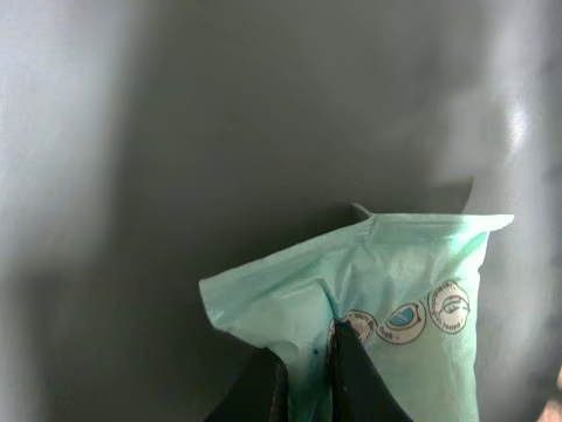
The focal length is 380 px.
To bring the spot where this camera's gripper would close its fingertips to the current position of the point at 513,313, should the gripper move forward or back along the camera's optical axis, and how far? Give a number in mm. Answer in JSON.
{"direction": "forward", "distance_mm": 37}

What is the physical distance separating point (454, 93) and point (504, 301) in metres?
0.076

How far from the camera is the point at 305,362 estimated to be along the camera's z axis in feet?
0.243

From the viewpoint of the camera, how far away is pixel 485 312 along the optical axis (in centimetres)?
13.0

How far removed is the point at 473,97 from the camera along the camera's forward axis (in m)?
0.112

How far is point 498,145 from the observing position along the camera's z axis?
119mm

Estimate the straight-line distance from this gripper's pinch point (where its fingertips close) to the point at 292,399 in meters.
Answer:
0.020

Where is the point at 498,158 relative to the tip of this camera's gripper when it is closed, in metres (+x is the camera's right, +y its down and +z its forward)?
(0.067, -0.051, 0.025)

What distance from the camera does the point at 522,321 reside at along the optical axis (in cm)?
13.3

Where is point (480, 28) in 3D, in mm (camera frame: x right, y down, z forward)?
(58, -53, 106)

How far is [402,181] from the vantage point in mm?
111

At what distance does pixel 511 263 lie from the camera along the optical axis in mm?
128

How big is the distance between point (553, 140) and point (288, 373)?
11.0 centimetres

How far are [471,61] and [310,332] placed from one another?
91 mm

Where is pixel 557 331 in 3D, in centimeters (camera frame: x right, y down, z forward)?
(10.2, 4.4, 13.3)

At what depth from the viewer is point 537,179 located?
0.121m

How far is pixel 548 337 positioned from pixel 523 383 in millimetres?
20

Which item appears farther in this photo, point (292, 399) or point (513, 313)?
point (513, 313)

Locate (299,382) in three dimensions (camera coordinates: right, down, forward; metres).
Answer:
(0.004, 0.034, 0.075)

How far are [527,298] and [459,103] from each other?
0.248ft

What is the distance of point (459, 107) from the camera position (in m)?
0.111

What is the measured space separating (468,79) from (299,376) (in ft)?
0.313

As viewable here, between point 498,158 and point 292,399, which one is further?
point 498,158
